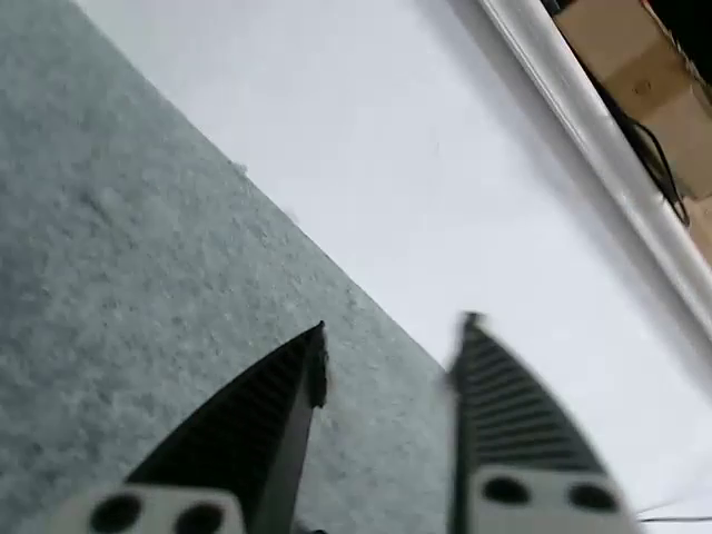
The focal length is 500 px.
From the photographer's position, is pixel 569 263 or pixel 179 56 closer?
pixel 179 56

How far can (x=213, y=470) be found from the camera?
8.4cm

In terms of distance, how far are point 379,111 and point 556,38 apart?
0.480 feet

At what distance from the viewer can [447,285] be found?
52.1 centimetres

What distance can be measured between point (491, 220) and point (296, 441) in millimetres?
411

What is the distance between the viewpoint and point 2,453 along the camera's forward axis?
17.9 cm

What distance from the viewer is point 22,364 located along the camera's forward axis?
0.203 meters

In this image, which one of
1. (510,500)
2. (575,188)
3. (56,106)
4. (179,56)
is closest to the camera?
(510,500)

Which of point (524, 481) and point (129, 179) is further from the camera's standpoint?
point (129, 179)

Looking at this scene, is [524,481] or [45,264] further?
[45,264]

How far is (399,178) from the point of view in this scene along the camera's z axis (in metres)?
0.464

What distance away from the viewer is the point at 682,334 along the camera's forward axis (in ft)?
1.769

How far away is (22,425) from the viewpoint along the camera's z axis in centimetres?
19.0

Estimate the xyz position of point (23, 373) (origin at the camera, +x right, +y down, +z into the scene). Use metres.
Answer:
(-0.133, 0.042, 0.202)

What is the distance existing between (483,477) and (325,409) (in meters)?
0.281

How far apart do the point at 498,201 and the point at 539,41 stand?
0.147 meters

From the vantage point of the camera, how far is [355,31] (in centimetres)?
40.3

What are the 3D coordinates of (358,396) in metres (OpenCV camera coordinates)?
(0.003, 0.102, 0.394)

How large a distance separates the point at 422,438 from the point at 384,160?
24.8 centimetres

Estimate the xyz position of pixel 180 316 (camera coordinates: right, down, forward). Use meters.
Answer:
(-0.102, 0.028, 0.292)

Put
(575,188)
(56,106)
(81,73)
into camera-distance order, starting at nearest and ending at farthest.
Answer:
(56,106) < (81,73) < (575,188)

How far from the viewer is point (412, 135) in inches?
17.42

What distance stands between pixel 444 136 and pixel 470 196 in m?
0.063
